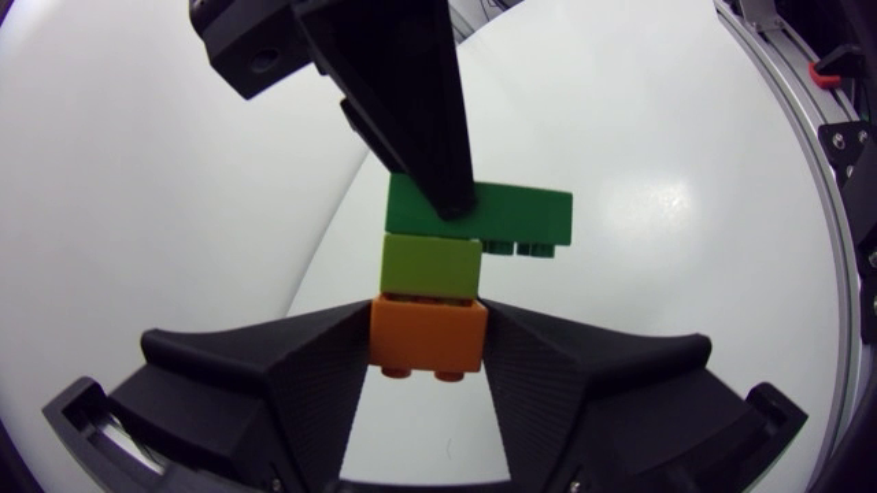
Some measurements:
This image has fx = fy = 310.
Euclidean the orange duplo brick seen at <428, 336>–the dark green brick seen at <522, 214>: 48mm.
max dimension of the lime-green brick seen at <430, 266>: 29mm.
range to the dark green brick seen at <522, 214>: 95mm.
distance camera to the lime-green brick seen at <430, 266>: 94mm.
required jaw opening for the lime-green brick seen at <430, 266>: 18mm.
